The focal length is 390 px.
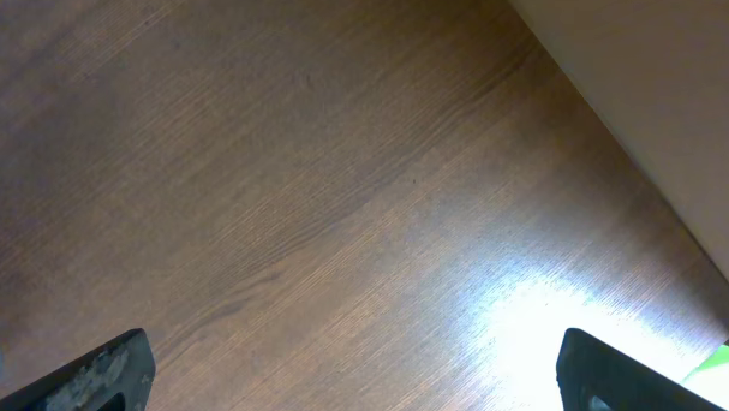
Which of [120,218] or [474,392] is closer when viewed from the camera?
[120,218]

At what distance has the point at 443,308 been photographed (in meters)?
0.41

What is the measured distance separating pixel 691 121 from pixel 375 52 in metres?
0.29

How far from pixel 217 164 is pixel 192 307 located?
14.6cm

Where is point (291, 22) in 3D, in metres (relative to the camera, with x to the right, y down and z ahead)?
(-0.076, -0.190, 0.402)

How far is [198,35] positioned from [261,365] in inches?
13.46

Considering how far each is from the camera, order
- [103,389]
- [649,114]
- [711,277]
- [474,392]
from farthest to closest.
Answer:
[711,277] > [474,392] > [649,114] > [103,389]

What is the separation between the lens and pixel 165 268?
1.264 feet

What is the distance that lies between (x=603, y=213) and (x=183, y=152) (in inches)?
17.84

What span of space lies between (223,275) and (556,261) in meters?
0.35

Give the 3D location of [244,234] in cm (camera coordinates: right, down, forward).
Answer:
(-12.2, 3.0, 39.3)

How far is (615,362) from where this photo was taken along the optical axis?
0.247 feet

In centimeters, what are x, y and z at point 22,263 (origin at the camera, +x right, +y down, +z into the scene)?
(-33.4, 5.7, 37.2)

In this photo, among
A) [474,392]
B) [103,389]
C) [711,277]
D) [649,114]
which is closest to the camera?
[103,389]

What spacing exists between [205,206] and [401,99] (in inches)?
9.03

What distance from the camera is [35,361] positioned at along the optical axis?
37.2 cm

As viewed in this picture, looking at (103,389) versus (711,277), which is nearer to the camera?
(103,389)

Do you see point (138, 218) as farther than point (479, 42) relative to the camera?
No

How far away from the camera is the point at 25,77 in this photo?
37.6 centimetres

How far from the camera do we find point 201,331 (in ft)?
1.27

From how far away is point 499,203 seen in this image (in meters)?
0.42

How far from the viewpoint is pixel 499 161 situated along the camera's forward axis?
0.42m

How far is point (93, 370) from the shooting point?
2.86 inches
